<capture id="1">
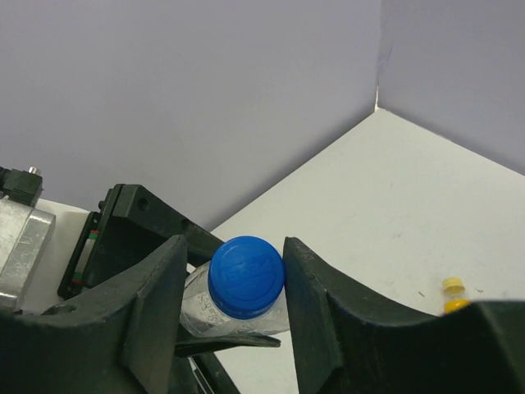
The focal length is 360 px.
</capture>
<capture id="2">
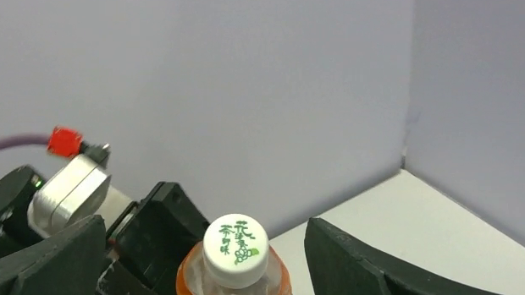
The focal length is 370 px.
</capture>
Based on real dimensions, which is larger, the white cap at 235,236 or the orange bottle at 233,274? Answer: The orange bottle.
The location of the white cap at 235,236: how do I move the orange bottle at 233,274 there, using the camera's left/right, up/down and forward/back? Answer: Right 0.1 centimetres, up 1.6 centimetres, forward 0.5 centimetres.
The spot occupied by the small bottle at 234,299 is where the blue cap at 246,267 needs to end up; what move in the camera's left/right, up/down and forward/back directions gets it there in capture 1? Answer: Left 0.4 centimetres, down 1.1 centimetres, back 0.3 centimetres.
